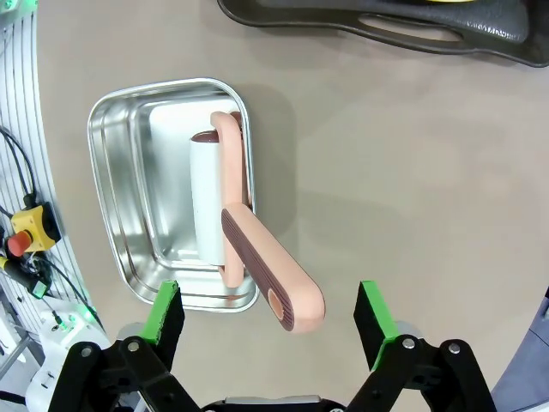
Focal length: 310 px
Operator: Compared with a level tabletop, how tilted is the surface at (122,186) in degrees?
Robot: ~85°
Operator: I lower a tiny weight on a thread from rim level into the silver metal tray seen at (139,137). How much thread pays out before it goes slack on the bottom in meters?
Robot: ~0.056 metres
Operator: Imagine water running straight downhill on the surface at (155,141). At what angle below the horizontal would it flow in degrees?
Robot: ~2°
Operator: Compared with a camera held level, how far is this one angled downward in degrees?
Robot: ~67°
